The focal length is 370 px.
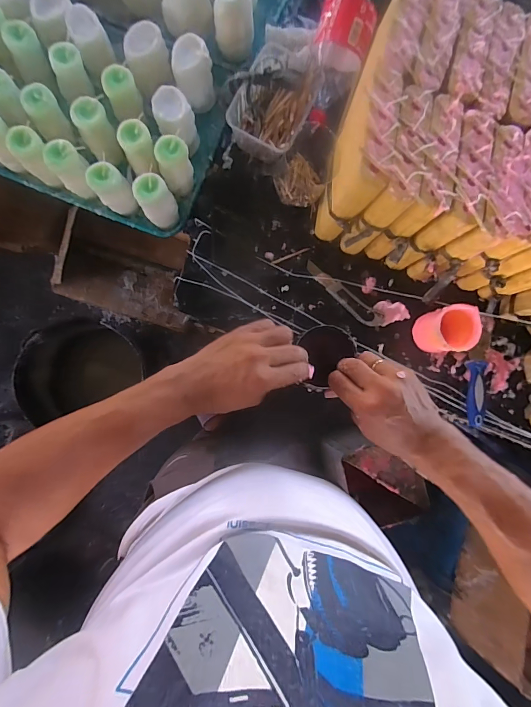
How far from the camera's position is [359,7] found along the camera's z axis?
1.940 feet

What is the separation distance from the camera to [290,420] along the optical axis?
138.3 cm

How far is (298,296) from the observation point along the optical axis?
680 millimetres

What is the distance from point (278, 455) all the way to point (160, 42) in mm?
1206

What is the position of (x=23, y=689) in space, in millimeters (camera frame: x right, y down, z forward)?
(-120, 167, 182)

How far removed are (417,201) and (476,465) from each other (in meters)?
0.337

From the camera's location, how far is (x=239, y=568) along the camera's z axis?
0.261 metres

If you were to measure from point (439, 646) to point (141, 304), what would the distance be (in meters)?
1.224

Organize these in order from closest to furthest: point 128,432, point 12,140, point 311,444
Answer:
point 128,432 → point 12,140 → point 311,444

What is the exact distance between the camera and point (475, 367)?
2.259 feet

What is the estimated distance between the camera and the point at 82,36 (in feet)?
2.005

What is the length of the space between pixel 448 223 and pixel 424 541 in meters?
0.894

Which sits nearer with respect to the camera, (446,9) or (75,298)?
(446,9)

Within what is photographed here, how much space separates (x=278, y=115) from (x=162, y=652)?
704 millimetres

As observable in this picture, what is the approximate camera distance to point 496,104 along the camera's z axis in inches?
19.94

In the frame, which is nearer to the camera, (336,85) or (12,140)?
(12,140)

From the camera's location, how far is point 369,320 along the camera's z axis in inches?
26.98

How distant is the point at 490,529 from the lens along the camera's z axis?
0.359m

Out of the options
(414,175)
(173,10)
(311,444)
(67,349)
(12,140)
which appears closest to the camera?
(414,175)

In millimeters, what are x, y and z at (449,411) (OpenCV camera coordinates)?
(347, 109, 691)

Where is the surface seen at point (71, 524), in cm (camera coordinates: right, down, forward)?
(-59.2, 52.2, 112.1)

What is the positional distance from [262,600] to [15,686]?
0.449ft
